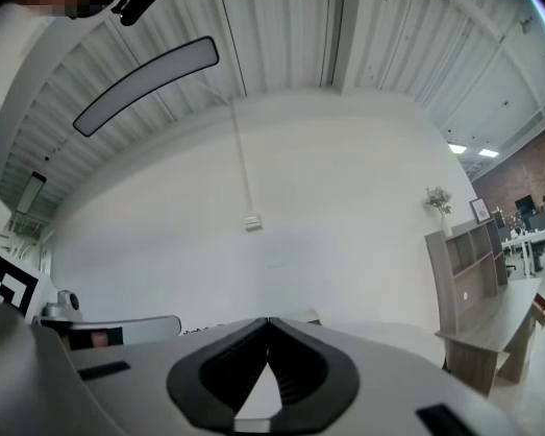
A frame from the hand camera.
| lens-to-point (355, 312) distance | 0.65 m |
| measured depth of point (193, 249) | 0.83 m |
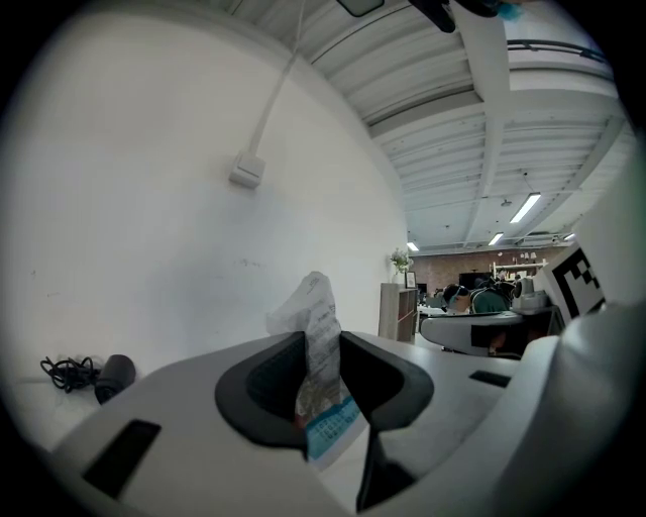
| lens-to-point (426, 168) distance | 1.70 m |
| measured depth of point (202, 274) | 0.31 m |
